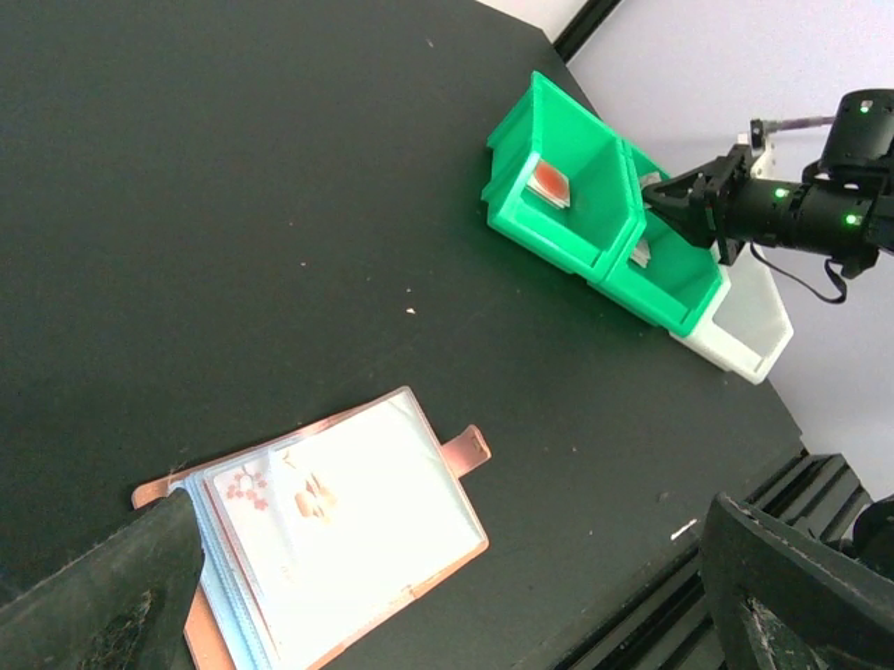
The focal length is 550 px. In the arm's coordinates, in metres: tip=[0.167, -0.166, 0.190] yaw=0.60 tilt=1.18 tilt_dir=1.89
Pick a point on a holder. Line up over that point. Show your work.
Holder: at (465, 448)
Where the gripper would land: (199, 647)
Error right in the picture: about 0.120 m
Error up in the picture: about 0.115 m
Picture right, in the arm's axes = (cos(yaw), sin(yaw)) = (cos(0.60), sin(0.60)) = (0.825, 0.565)
Picture up, in the arm's axes = (-sin(yaw), cos(yaw)) = (-0.565, 0.825)
Move = error right * picture right + error up * picture up = 0.120 * (0.825, 0.565) + 0.115 * (-0.565, 0.825) = (0.034, 0.163) m
Target = tip + move = (0.167, -0.166) + (0.034, 0.163) = (0.201, -0.003) m
Length of the move = sqrt(0.034^2 + 0.163^2) = 0.167 m
Lined up before the move (within 0.02 m)? 0.167 >= 0.02, so no
